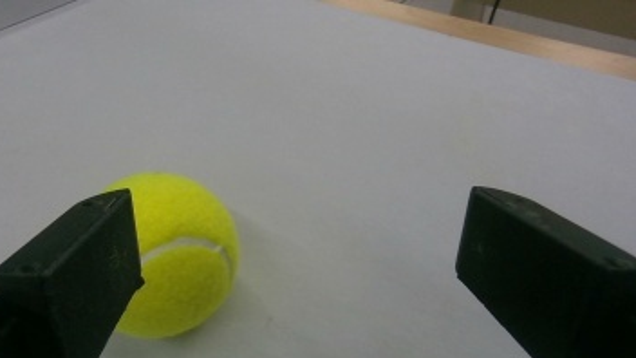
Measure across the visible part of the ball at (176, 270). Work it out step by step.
Real span ≈ 6.1 cm
Edges: (169, 174), (182, 333)
Span in the image = √((182 - 169)² + (333 - 174)²) = 160 px
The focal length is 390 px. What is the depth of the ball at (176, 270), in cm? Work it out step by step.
Depth = focal length × real span / span in the image = 390 × 6.1 / 160 = 14.9 cm
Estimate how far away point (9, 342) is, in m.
0.063
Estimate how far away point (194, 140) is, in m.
0.264
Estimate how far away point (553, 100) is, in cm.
28.5
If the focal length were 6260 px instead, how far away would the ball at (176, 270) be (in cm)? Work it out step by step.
Depth = focal length × real span / span in the image = 6260 × 6.1 / 160 = 238.7 cm
